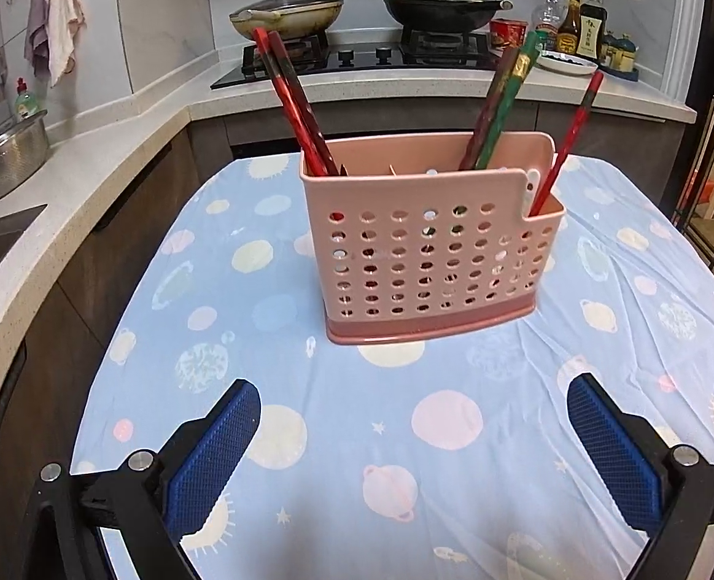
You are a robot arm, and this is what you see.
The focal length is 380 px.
Q: How far is the surface at (598, 428) located from the surface at (178, 91)? Answer in a sentence.
A: A string stretched from the surface at (598, 428) to the surface at (178, 91) would measure 107.1 cm.
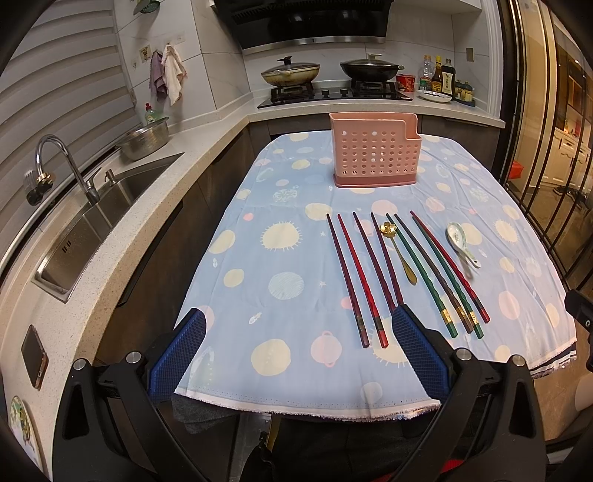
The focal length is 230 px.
Q: How far is the surface at (470, 141) located from the surface at (208, 180)? Answer in a sentence.
A: A string stretched from the surface at (470, 141) to the surface at (208, 180) would measure 120.1 cm.
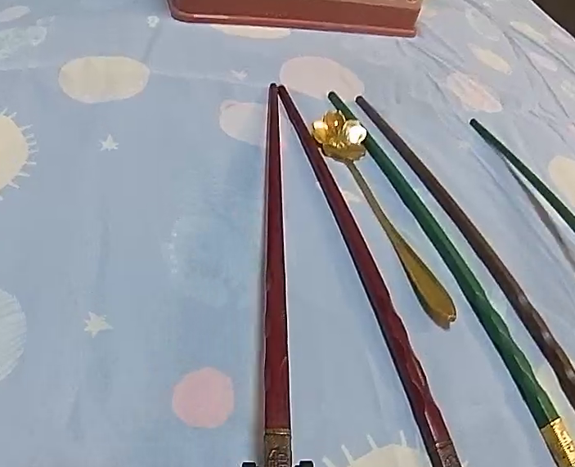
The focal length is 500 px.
Q: How far is the surface at (121, 285) located from the surface at (553, 348)? Answer in a sentence.
A: A string stretched from the surface at (121, 285) to the surface at (553, 348) would measure 17.1 cm.
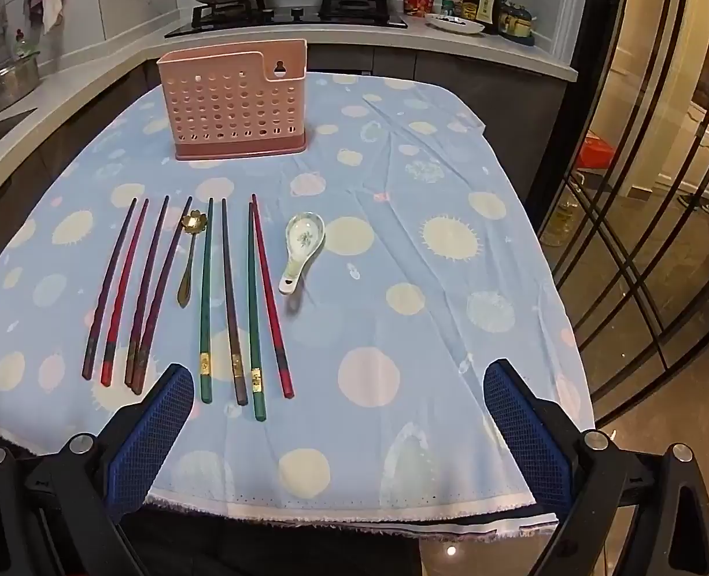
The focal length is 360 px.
Q: How far is the surface at (276, 283) located from the surface at (399, 40)? Answer in a sentence.
A: A string stretched from the surface at (276, 283) to the surface at (399, 40) would measure 83.0 cm.
